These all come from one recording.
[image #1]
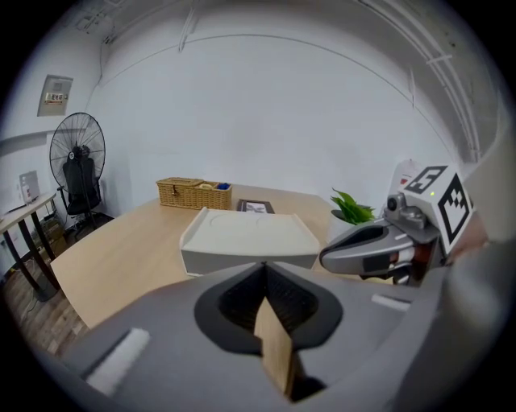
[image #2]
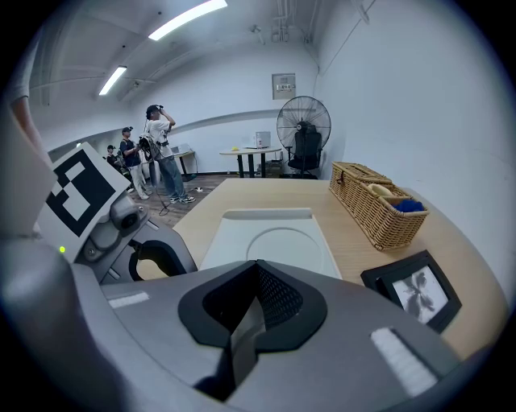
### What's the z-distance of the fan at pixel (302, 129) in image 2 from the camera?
Around 61.3 inches.

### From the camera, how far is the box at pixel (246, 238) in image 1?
Roughly 8.5 inches from the viewpoint.

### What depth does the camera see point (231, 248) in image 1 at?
Maybe 7.3 inches.

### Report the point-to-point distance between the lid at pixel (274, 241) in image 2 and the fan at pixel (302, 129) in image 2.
I get 74.8 inches.

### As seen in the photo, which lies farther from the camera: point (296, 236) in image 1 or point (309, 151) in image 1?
Probably point (309, 151) in image 1.

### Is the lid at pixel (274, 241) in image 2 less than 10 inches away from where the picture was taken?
Yes

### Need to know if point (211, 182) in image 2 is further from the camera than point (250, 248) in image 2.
Yes

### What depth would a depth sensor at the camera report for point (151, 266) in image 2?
Depth: 7.0 inches.

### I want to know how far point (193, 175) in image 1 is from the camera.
The depth is 37.0 inches.

